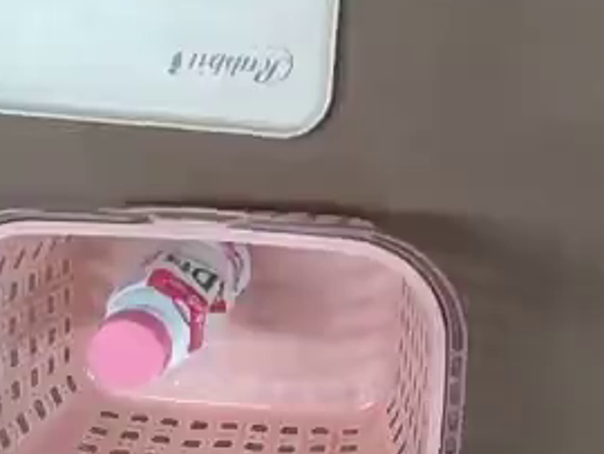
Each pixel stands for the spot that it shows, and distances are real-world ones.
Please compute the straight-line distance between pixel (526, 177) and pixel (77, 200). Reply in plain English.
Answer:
Measured point to point, pixel (526, 177) and pixel (77, 200) are 325 mm apart.
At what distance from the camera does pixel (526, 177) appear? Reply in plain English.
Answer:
The camera is separated from pixel (526, 177) by 609 mm.
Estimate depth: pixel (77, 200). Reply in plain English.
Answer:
The estimated depth of pixel (77, 200) from the camera is 645 mm.
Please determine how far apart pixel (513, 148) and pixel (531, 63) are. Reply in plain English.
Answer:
Pixel (531, 63) lies at a distance from pixel (513, 148) of about 61 mm.
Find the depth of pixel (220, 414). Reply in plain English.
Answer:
The camera is separated from pixel (220, 414) by 657 mm.
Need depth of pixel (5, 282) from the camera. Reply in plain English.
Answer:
Seen from the camera, pixel (5, 282) lies at a depth of 548 mm.
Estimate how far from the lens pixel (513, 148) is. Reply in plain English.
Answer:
Pixel (513, 148) sits 606 mm from the camera.
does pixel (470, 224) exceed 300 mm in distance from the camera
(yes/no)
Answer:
yes
